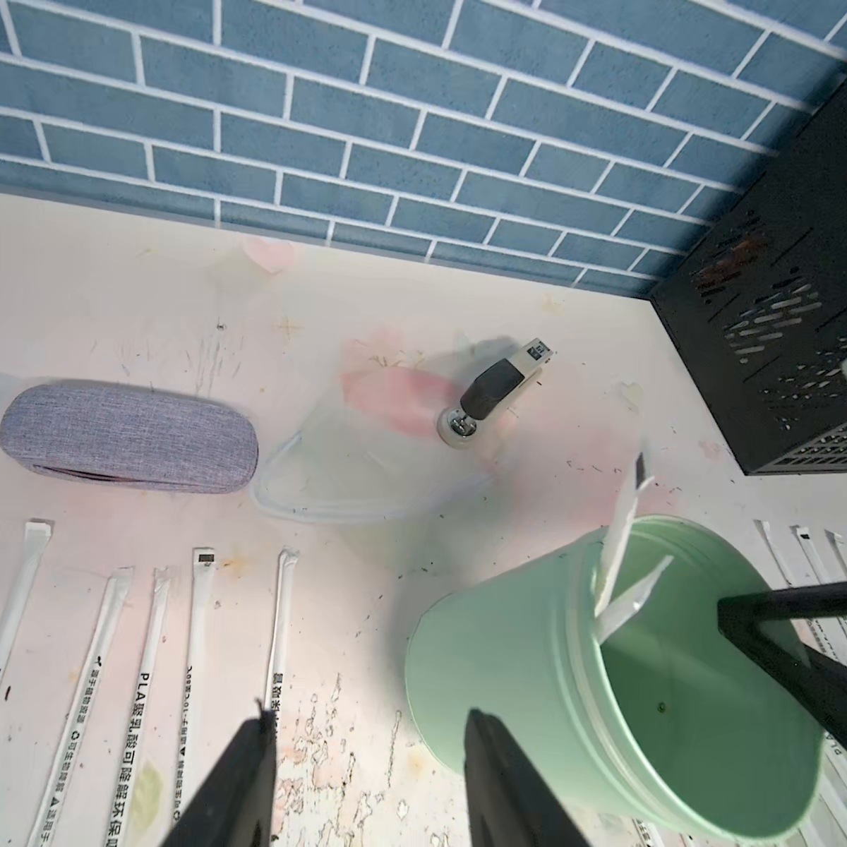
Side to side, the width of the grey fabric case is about 6.5 centimeters.
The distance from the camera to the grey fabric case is 31.2 centimeters.
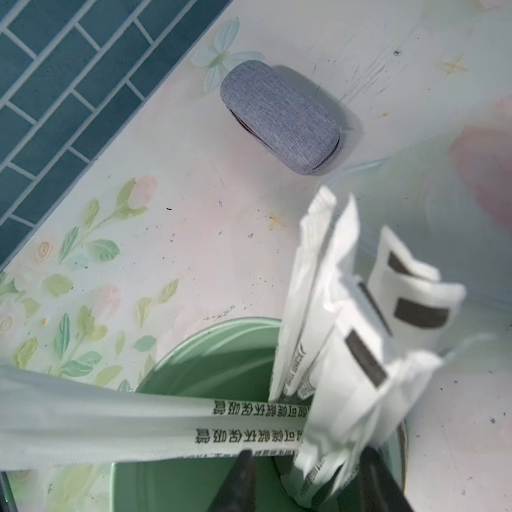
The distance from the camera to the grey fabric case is 31.8 centimeters.
